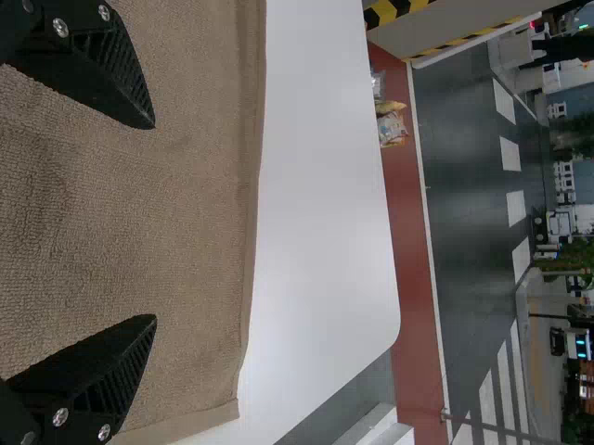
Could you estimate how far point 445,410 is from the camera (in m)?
2.974

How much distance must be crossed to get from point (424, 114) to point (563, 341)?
7200mm

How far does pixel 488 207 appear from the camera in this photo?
187.12 inches

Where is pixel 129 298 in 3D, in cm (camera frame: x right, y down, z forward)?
(-11.3, 5.1, 24.0)

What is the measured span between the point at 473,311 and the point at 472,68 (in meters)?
3.112

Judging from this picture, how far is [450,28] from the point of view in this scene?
233.9 centimetres

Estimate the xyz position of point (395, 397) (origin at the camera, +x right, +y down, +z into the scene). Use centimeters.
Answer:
(59.9, 112.6, 230.4)

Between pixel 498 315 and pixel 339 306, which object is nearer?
pixel 339 306

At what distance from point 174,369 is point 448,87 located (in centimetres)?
414.8

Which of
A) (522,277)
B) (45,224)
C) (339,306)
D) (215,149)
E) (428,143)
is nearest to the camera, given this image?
(45,224)

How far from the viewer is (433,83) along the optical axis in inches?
134.89

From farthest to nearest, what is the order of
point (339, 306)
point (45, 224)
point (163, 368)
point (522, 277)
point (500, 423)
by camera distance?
point (522, 277) → point (500, 423) → point (339, 306) → point (163, 368) → point (45, 224)

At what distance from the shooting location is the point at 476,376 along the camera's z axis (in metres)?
3.745

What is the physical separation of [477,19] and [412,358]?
2273 millimetres

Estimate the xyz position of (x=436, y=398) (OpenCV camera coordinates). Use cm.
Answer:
(105.9, 139.7, 283.9)

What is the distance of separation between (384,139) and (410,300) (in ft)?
4.143

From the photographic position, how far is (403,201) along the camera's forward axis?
8.690 ft

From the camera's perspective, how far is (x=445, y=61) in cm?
378.7

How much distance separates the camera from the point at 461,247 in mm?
3697

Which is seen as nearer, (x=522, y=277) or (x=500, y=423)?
(x=500, y=423)

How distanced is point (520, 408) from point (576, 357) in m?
3.254

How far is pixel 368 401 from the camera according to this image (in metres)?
2.040

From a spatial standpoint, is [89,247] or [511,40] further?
[511,40]
